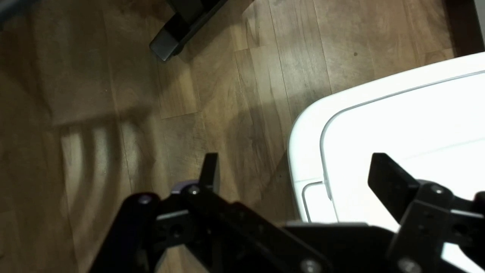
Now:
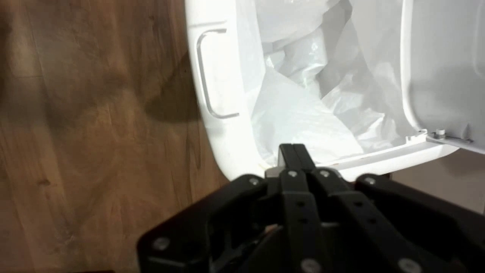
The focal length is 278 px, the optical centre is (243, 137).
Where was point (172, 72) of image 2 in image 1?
[270, 178]
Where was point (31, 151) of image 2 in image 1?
hidden
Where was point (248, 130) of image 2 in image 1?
hidden
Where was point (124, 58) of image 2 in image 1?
[231, 172]
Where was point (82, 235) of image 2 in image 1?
out of view
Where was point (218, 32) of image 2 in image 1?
[316, 186]
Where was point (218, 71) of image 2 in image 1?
[319, 214]
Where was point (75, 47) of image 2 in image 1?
[196, 167]
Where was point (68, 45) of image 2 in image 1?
[191, 166]
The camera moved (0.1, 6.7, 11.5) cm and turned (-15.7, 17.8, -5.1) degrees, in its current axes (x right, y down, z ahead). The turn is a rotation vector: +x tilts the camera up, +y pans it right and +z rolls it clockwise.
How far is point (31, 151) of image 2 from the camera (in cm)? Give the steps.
Match in image 1: hidden, so can't triangulate
Depth by eye ≈ 80.9 cm
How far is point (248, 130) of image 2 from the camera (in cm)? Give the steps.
Match in image 1: hidden, so can't triangulate
Depth by eye ≈ 31.0 cm
